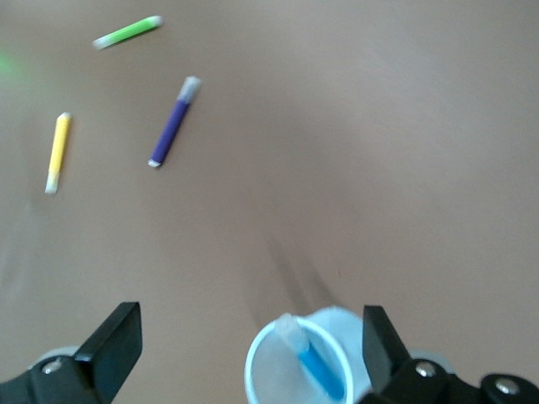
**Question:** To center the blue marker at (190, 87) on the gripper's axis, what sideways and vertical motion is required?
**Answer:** left 10.7 centimeters and up 13.9 centimeters

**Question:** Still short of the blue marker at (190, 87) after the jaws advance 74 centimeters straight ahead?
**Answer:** no

